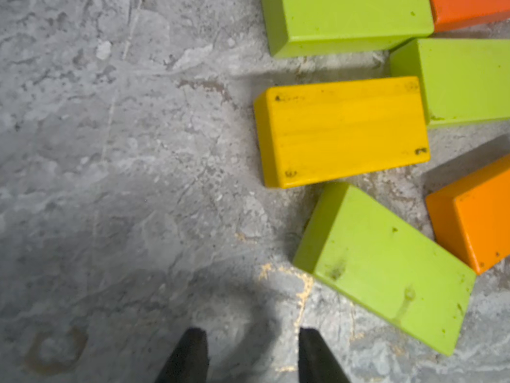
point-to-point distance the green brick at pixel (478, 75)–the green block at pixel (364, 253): 3 inches
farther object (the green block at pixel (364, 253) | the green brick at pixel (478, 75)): the green brick
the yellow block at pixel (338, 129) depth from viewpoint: 4 inches
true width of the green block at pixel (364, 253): 1 inch
